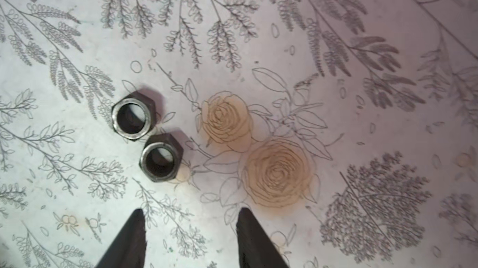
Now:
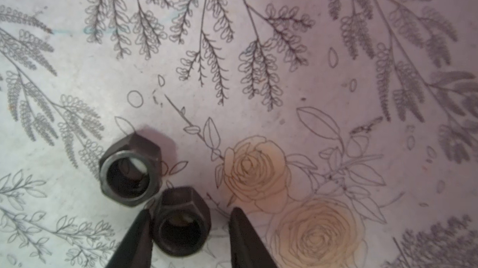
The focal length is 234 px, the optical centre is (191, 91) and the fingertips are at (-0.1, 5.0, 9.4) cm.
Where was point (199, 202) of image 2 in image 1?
[183, 140]
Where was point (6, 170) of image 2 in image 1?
[47, 122]
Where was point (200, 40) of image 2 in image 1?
[180, 23]
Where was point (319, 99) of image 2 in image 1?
[268, 61]
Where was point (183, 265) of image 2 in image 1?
[175, 196]
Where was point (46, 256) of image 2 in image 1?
[74, 189]
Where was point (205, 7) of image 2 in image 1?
[181, 0]
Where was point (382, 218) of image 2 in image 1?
[328, 155]
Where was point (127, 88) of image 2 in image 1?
[130, 59]
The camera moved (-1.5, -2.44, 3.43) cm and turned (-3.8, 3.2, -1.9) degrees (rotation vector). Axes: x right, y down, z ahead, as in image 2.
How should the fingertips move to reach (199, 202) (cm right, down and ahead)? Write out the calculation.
Same point in image 1: (183, 140)
Lens distortion: small
Without the rotation = (183, 140) rotated by (3.8, -3.2, 1.9) degrees = (169, 124)
Disparity in y = 124 - 202 = -78 px
Pixels from centre = 124 - 91 = 33 px
Depth = (focal length * move down - pixels from centre * move ahead) / disparity = (234 * (-2.44) - 33 * 3.43) / (-78) = (-570.96 - 113.19) / (-78) = -684.15 / (-78) = 8.8 cm
Right of the camera: about 0.3 cm
Down from the camera: about 3.9 cm
Offset = (right, down, depth) - fingertips = (0.3, 3.9, 8.8) - (-0.1, 5.0, 9.4) = (0.4, -1.1, -0.6) cm
Is that point where the fingertips would close? maybe
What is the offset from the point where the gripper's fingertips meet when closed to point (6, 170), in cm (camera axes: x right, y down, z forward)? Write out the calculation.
Same point in image 1: (47, 122)
Lens distortion: small
Without the rotation = (47, 122) rotated by (3.8, -3.2, 1.9) degrees = (29, 102)
Disparity in y = 102 - 170 = -68 px
Pixels from centre = 102 - 91 = 11 px
Depth = (focal length * move down - pixels from centre * move ahead) / disparity = (234 * (-2.44) - 11 * 3.43) / (-68) = (-570.96 - 37.73) / (-68) = -608.69 / (-68) = 9.0 cm
Right of the camera = (x - centre x) * depth / focal length = (6 - 191) * 9.0 / 234 = -7.1 cm
Down from the camera = (y - centre y) * depth / focal length = (170 - 91) * 9.0 / 234 = 3.0 cm
Offset = (right, down, depth) - fingertips = (-7.1, 3.0, 9.0) - (-0.1, 5.0, 9.4) = (-7.0, -2.0, -0.4) cm
Is that point where the fingertips would close? no
